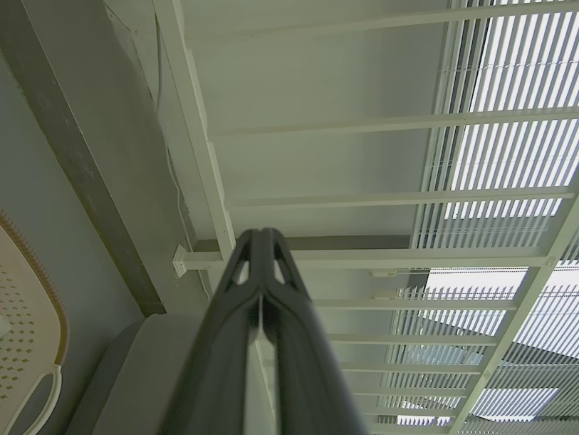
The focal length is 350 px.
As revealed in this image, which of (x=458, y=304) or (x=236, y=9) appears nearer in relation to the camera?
(x=236, y=9)

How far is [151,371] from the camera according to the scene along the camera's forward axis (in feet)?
2.004

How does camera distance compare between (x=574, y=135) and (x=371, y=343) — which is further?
(x=371, y=343)

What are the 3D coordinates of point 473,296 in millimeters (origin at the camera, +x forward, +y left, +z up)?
(1164, -576, -249)

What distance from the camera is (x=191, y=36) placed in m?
0.612

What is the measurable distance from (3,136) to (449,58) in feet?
2.826

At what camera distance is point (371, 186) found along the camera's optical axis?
1119 millimetres

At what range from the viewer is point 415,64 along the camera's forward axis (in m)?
0.885

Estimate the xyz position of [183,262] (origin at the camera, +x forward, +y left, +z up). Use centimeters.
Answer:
(97.9, 30.6, -12.8)

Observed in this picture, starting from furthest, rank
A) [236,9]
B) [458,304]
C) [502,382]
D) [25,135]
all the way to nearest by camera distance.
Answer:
[502,382] → [458,304] → [236,9] → [25,135]

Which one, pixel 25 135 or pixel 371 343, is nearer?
pixel 25 135

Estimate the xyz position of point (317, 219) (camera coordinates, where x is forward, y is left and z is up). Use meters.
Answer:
(1.198, -0.093, -0.006)

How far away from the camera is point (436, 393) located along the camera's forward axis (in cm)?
133.1

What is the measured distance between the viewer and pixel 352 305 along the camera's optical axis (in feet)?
3.582

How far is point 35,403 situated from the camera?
0.518m

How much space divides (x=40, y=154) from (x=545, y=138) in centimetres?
108.2

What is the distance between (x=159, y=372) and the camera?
0.608 metres

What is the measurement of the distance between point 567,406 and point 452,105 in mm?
1618

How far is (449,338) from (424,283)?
240 mm

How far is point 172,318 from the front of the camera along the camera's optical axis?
0.720 m

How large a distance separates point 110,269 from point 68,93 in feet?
1.302

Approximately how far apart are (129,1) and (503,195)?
938 mm

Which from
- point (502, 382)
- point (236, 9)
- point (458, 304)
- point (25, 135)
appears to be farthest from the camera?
point (502, 382)
